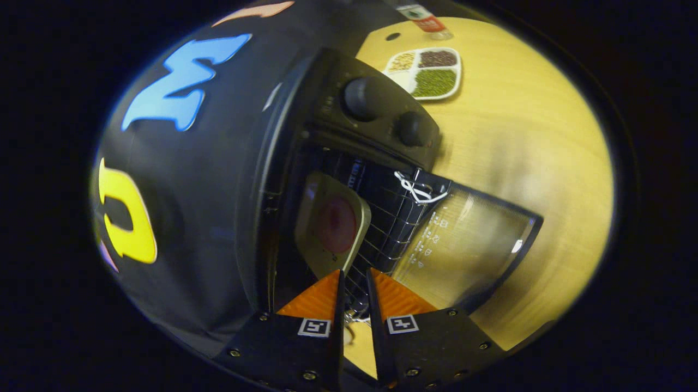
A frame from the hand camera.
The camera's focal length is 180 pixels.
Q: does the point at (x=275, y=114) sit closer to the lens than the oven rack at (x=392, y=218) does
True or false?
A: true
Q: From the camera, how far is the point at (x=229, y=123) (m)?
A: Its depth is about 0.275 m.
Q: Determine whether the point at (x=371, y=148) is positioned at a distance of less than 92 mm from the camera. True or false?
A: false
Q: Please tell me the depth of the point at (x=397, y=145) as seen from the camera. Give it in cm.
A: The depth is 14.9 cm.
